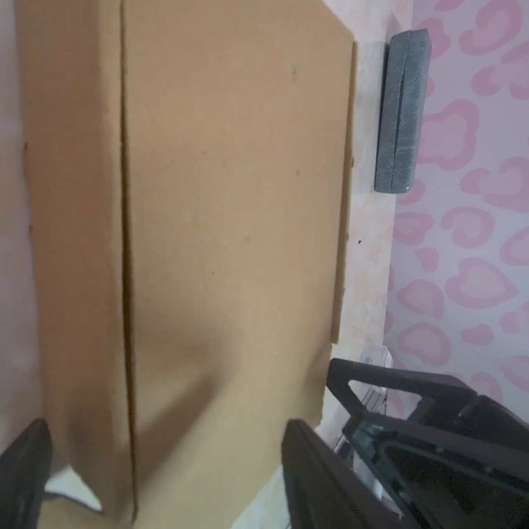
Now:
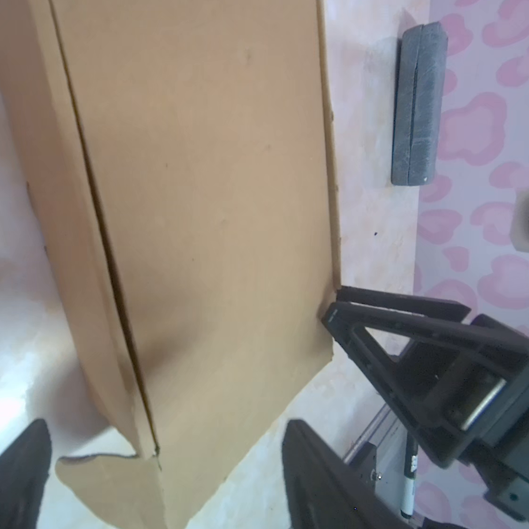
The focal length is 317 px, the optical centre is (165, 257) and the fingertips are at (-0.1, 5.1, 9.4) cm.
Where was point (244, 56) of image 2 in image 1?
[290, 71]
